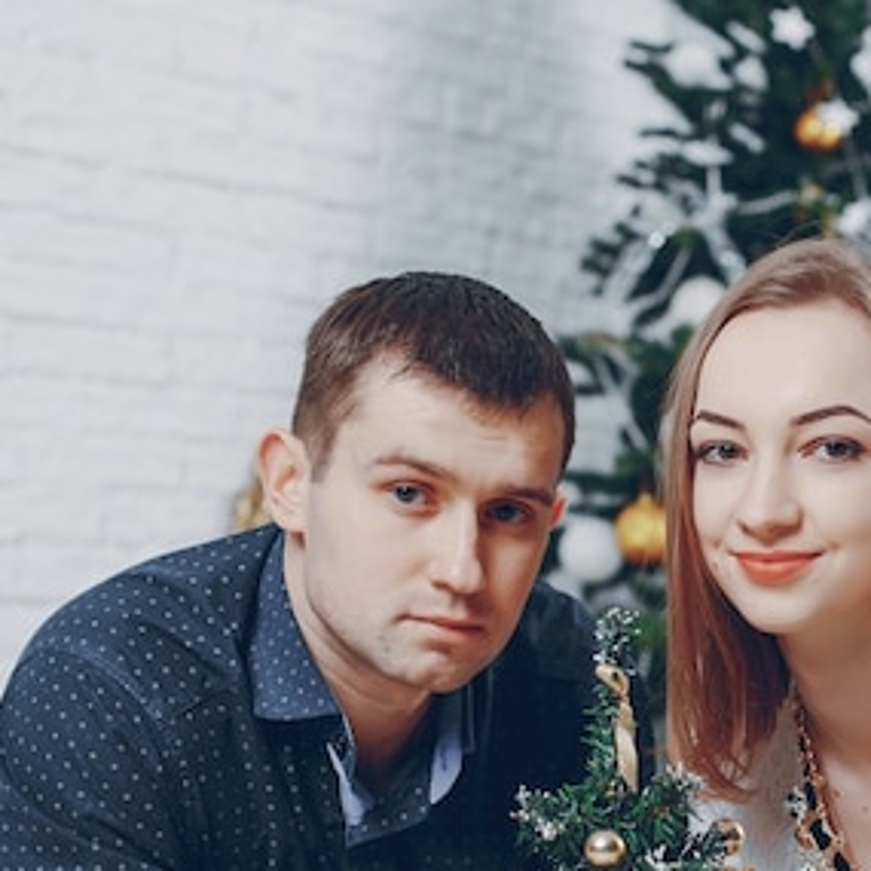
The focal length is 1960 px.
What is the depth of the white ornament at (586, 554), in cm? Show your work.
Opposite edges: (590, 514), (590, 586)
True size ≈ 11.5 cm
Size in pixels = 586 - 514 = 72 px
Distance = focal length × true size / size in pixels = 1960 × 11.5 / 72 = 313.1 cm
